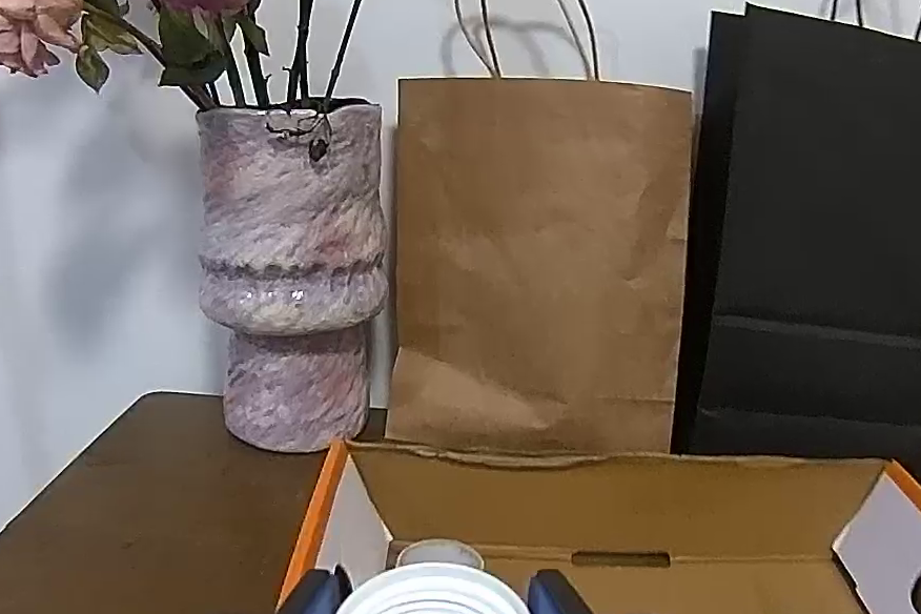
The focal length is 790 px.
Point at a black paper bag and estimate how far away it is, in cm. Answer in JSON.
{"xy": [870, 176], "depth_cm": 43.5}
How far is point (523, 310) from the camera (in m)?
0.540
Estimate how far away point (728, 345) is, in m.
0.486
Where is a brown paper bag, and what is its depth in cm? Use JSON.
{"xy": [536, 195], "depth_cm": 51.9}
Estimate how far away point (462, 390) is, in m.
0.569
